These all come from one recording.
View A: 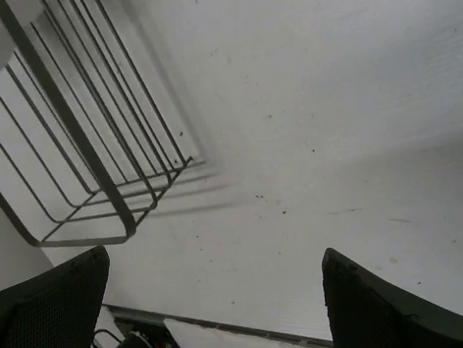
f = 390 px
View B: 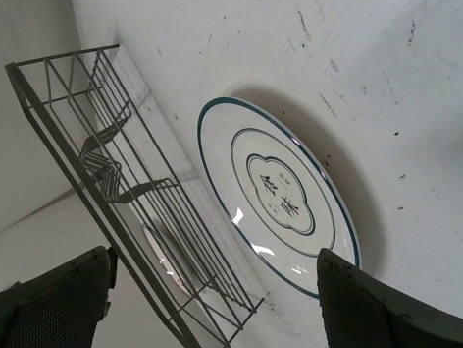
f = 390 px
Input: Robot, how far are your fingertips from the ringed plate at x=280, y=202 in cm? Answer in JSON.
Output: {"result_cm": 16.7}
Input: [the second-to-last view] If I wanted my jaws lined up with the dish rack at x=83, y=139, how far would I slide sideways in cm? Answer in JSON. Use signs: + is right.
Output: {"right_cm": -9.4}
